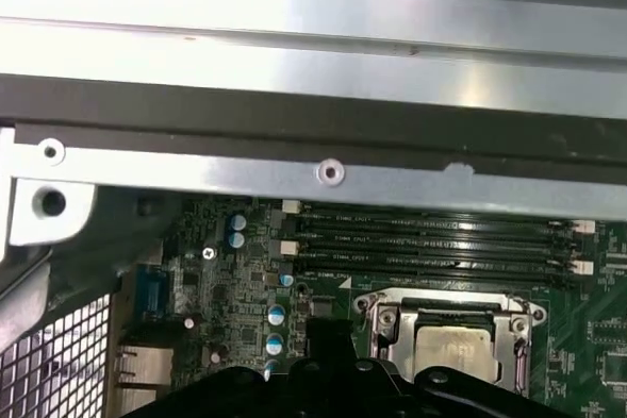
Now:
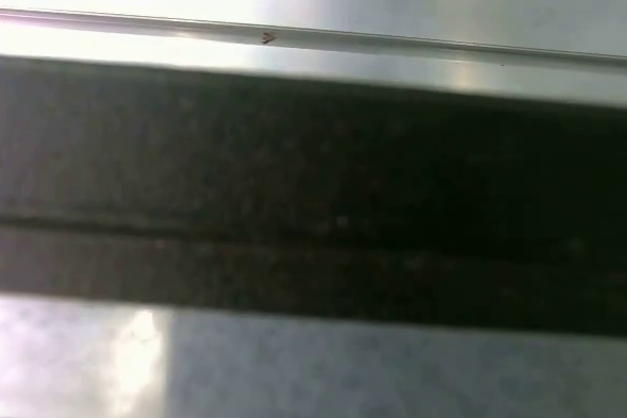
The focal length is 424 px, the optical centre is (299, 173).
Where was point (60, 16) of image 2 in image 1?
[249, 36]
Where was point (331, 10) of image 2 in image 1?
[469, 28]
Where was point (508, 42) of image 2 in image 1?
[610, 53]
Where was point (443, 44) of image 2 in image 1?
[559, 56]
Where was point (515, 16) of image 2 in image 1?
[616, 32]
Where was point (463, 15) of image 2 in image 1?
[574, 32]
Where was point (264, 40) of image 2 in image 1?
[413, 54]
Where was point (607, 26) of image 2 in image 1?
out of view
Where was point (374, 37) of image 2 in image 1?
[504, 51]
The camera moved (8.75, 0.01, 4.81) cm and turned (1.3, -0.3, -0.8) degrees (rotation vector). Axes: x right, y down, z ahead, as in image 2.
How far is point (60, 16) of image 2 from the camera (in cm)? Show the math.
In image 1: (249, 36)
Lens distortion: small
Without the rotation = (249, 36) rotated by (-1.3, 0.3, 0.8) degrees = (253, 46)
Shift in x = 253 − 60 = 193 px
Pixels from centre = 253 − 299 = -46 px
Depth = (focal length × move right − pixels from centre × move ahead) ÷ shift = (424 × 8.75 − (-46) × 4.81) ÷ 193 = (3710 − (-221.26)) ÷ 193 = 3931.26 ÷ 193 = 20.4 cm
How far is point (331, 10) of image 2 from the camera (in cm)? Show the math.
In image 1: (469, 28)
Lens distortion: small
Without the rotation = (469, 28) rotated by (-1.3, 0.3, 0.8) degrees = (472, 41)
Shift in x = 472 − 331 = 141 px
Pixels from centre = 472 − 299 = 173 px
Depth = (focal length × move right − pixels from centre × move ahead) ÷ shift = (424 × 8.75 − 173 × 4.81) ÷ 141 = (3710 − 832.13) ÷ 141 = 2877.87 ÷ 141 = 20.4 cm
